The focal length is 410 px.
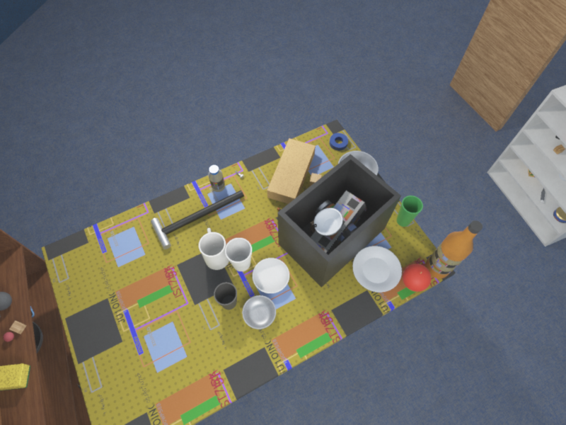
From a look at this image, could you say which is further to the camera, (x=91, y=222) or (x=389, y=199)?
(x=91, y=222)

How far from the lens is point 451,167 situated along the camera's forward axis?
2.507m

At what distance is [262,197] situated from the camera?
1428mm

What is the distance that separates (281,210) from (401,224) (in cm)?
45.1

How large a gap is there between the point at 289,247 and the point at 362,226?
25.3 cm

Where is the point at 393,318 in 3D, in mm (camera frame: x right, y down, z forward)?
(562, 537, 2075)

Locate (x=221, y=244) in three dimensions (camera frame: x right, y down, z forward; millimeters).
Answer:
(-199, 103, 1312)

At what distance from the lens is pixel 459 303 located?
211.1cm

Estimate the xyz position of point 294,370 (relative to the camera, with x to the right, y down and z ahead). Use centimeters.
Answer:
(5.6, 75.5, 196.0)

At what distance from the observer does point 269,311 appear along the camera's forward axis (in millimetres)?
1235

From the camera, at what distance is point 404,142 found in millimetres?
2596

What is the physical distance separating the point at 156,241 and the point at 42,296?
0.535 meters

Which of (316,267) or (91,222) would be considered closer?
(316,267)

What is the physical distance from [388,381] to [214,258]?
120.5 centimetres

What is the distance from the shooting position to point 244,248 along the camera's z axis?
1.279 metres

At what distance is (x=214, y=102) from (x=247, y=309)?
6.151 feet

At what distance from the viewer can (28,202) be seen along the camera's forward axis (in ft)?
7.850

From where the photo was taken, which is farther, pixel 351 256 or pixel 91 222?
pixel 91 222

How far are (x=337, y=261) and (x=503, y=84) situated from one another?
1.930 m

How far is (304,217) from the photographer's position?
130.1 centimetres

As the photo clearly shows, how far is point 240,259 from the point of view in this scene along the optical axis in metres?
1.316
